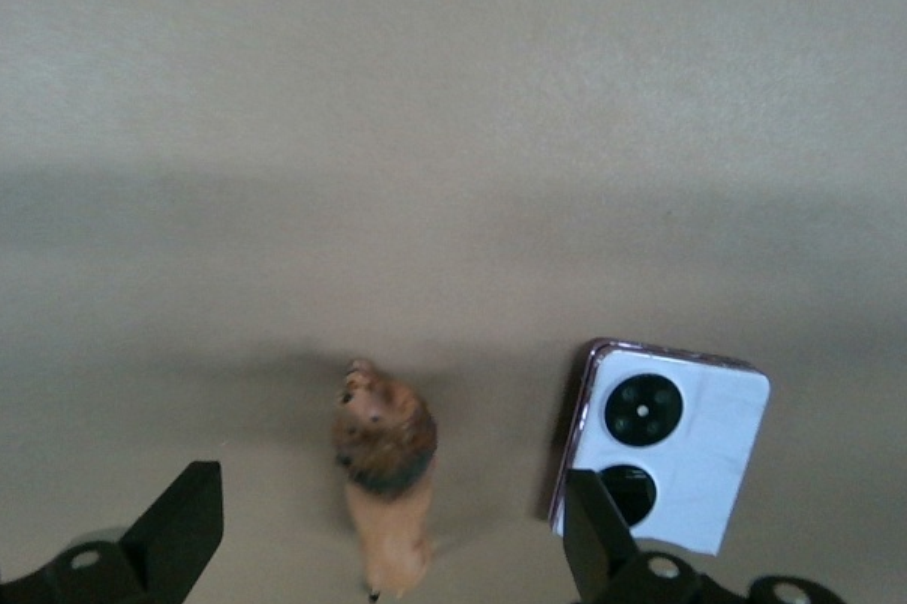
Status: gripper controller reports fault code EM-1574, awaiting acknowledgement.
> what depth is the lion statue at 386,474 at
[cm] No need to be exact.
18 centimetres
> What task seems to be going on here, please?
Possibly picking up a small object
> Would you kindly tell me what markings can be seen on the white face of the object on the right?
It has two round black circles on it.
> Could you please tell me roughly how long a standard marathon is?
A standard marathon is about 42.2 kilometres long.
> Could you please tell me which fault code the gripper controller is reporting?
EM-1574
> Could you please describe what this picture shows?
A small lion figurine and a white device with two round black circles on it rest on a plain beige surface, with two dark gripper fingers at the bottom edge.
